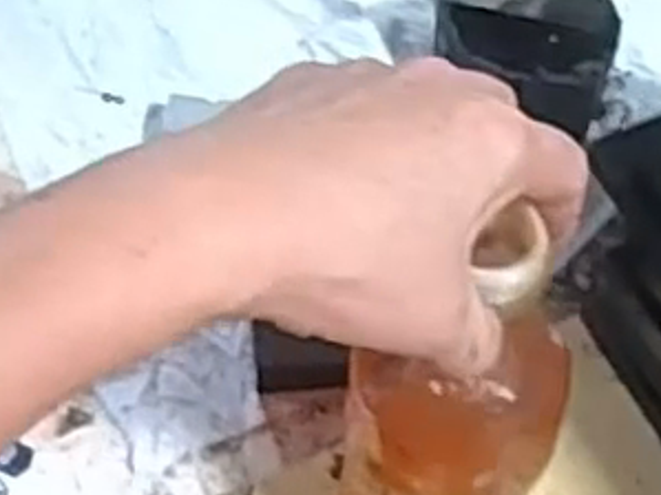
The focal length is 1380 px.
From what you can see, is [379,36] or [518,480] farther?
[379,36]

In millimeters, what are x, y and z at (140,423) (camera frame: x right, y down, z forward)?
(-82, 76, 604)

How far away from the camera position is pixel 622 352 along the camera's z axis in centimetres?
60.0

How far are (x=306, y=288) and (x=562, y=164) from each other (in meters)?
0.097

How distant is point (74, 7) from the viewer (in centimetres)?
74.1

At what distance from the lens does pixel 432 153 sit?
0.347 metres

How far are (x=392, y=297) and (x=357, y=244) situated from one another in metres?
0.018

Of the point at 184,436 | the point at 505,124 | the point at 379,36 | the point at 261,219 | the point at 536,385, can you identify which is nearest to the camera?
the point at 261,219

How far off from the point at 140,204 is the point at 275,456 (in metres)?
0.298

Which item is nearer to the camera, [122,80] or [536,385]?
[536,385]

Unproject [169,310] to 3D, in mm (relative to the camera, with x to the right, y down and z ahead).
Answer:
(-36, 14, 315)

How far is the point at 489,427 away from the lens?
1.446ft

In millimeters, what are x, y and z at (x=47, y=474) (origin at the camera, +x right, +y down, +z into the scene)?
(-119, 95, 589)

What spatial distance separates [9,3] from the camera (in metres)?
0.739

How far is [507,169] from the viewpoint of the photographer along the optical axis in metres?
0.362

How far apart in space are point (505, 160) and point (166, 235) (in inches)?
3.87

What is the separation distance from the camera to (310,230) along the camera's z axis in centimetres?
33.1

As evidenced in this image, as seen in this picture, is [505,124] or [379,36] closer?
[505,124]

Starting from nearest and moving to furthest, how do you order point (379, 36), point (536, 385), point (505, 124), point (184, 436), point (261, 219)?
point (261, 219) < point (505, 124) < point (536, 385) < point (184, 436) < point (379, 36)

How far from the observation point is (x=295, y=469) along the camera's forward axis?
58.5 cm

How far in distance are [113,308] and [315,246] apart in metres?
0.053

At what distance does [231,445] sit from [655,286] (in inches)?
7.71

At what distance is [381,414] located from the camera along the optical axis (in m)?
0.453
